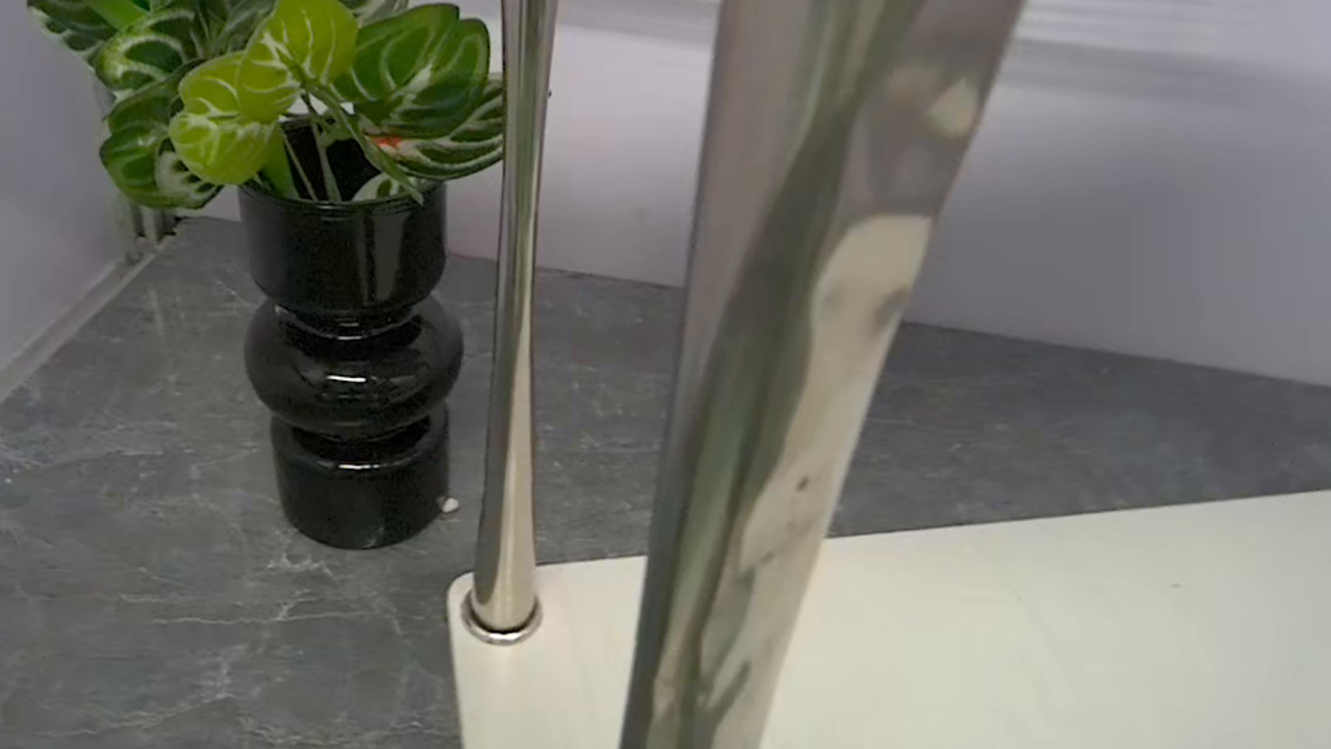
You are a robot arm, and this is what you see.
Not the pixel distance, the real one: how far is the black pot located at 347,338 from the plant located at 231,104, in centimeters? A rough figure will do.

approximately 16 cm

